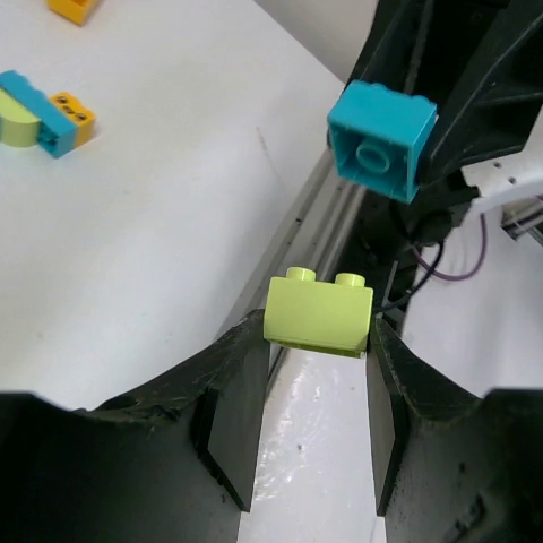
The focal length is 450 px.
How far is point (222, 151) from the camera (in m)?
0.484
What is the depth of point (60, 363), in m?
0.314
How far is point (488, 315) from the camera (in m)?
0.662
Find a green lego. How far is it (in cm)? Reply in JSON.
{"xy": [313, 316], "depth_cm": 13.4}
